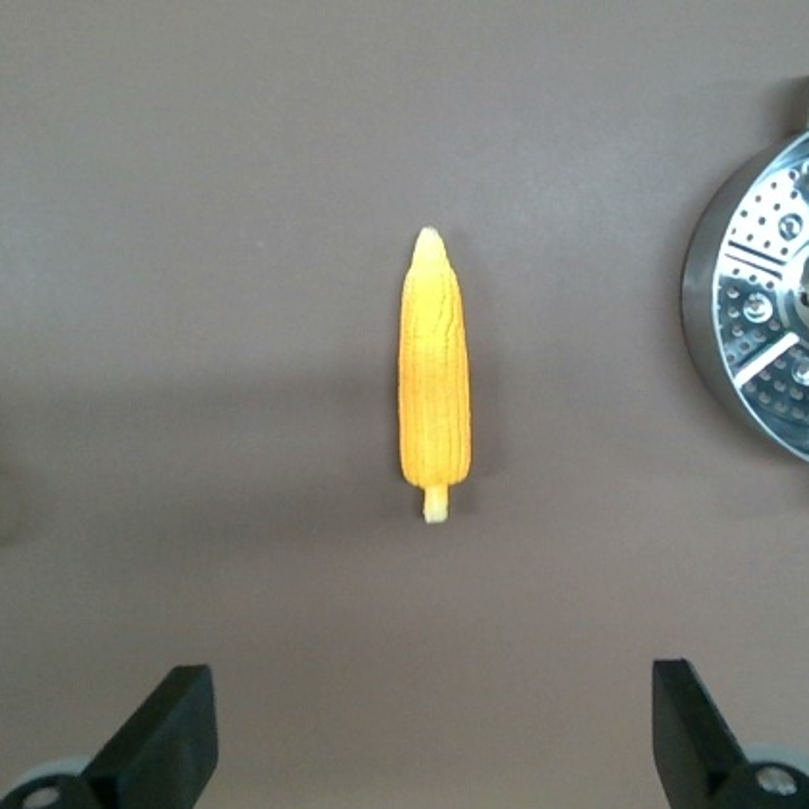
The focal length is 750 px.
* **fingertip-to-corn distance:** 36cm
